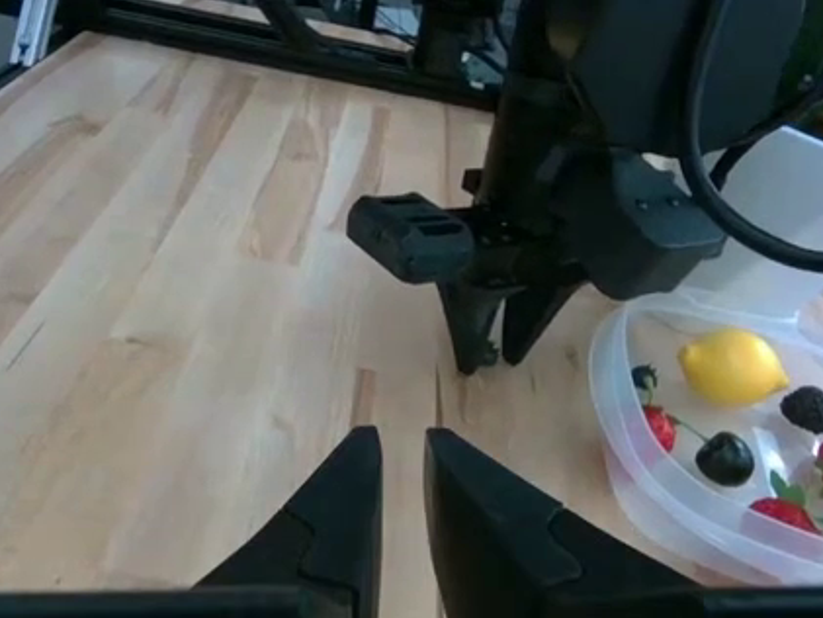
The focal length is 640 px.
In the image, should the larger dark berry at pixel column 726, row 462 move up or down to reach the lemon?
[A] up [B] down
[A] up
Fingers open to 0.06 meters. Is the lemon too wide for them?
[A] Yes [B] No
[B] No
